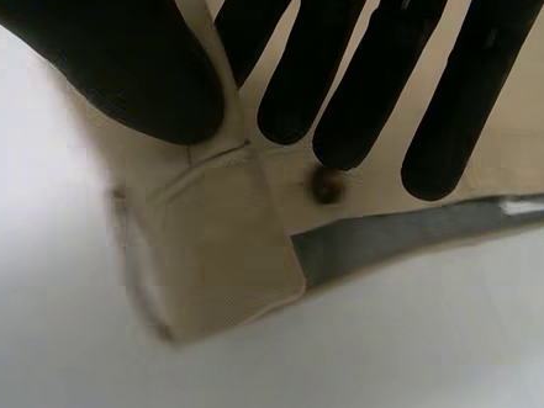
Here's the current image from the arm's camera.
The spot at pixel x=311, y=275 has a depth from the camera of 0.294 m.
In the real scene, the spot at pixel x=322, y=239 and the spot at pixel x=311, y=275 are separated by 0.023 m, point to point.
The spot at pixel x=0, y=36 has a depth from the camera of 0.283 m.
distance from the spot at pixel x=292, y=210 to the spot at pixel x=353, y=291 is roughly 0.062 m
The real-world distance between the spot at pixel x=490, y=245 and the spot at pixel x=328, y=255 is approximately 0.110 m.
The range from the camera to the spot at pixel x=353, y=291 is 0.297 m.
